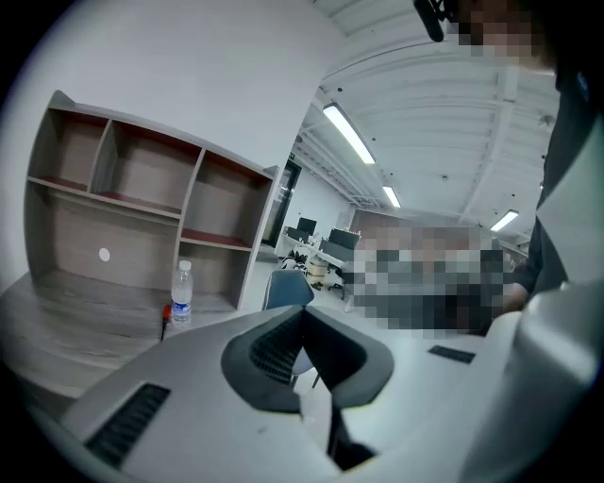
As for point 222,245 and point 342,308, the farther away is point 342,308.
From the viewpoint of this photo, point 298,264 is 3.00m away.
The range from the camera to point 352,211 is 5.09m.
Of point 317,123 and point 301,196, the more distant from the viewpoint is point 301,196.
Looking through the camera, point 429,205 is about 3.07m away.
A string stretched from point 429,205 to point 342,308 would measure 3.61m.
